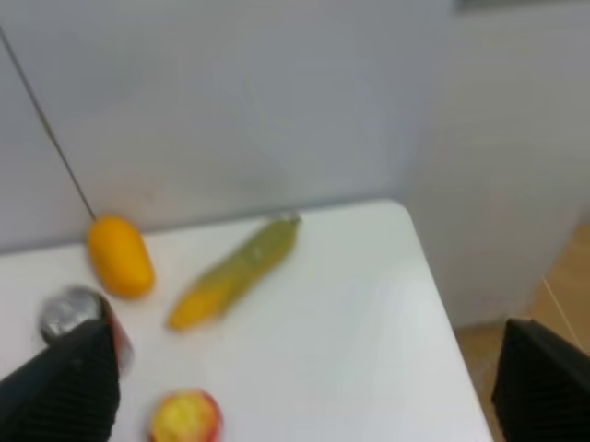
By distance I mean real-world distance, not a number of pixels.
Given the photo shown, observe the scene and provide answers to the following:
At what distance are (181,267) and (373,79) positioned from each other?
31.7 cm

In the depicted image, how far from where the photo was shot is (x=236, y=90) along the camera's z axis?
0.523 meters

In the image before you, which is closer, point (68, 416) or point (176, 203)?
point (68, 416)

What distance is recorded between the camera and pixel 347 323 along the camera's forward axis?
0.628 metres

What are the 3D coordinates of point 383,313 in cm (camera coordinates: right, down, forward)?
(9.7, 10.4, 63.7)

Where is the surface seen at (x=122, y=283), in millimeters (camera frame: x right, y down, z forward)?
(-187, 66, 604)

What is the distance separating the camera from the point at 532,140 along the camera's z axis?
27.00 inches

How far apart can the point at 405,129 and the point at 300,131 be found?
0.390 ft

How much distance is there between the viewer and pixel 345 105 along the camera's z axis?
22.34 inches

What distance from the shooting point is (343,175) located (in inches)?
26.48

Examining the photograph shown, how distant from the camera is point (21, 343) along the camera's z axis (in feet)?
2.018

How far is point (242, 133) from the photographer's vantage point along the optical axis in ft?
1.891

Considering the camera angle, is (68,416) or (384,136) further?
(384,136)

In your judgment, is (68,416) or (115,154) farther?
(115,154)

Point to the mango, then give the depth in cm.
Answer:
(121,256), 61.2 cm

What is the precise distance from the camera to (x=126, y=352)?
0.577 m

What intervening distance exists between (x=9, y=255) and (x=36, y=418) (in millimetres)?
662

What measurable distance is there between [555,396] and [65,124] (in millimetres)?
505
